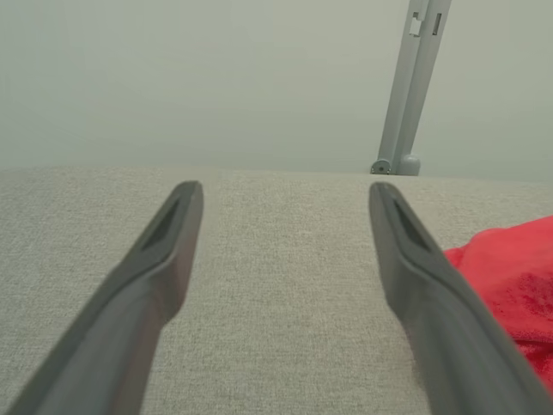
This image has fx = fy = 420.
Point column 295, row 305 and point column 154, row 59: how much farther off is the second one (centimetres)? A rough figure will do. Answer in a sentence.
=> It's 36 centimetres deeper.
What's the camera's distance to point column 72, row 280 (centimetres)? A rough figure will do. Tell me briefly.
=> About 30 centimetres from the camera.
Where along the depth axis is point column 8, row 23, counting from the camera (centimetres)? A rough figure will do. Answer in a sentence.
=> It's about 62 centimetres away.
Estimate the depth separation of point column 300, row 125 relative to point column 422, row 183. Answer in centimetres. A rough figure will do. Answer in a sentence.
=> My estimate is 27 centimetres.
